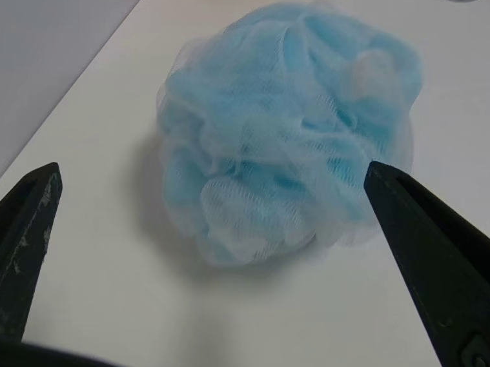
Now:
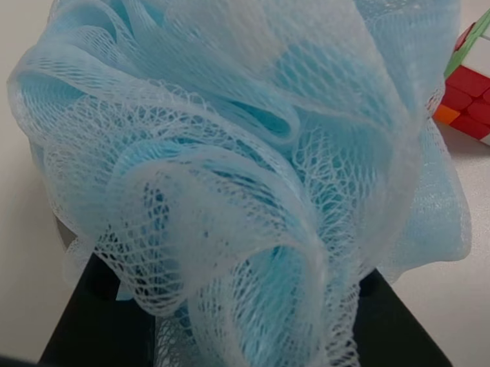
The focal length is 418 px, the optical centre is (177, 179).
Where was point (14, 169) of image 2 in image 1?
out of view
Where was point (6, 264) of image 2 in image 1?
out of view
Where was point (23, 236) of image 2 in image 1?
out of view
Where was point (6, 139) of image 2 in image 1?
out of view
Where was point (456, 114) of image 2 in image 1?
out of view
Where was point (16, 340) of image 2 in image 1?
out of view
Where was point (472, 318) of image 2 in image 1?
out of view
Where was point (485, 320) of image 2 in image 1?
out of view
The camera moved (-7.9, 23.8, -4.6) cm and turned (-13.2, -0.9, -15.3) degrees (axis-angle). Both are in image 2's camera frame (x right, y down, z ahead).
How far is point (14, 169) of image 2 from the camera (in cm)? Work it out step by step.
Match in image 1: out of view, so can't triangulate
Depth by eye ≈ 29.1 cm
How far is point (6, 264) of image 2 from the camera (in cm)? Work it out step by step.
Match in image 1: out of view, so can't triangulate
Depth by eye ≈ 27.5 cm
